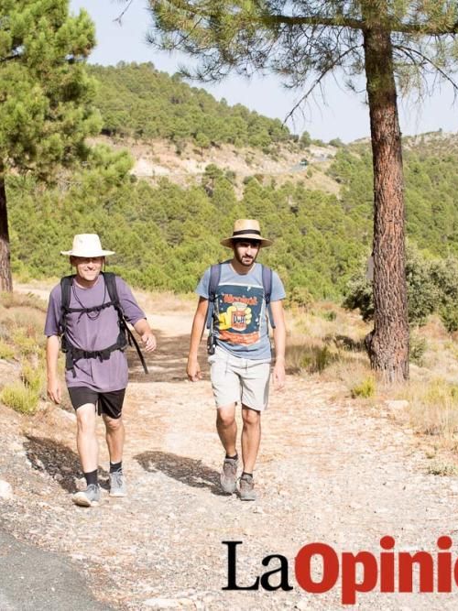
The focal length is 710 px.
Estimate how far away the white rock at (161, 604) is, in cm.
357.6
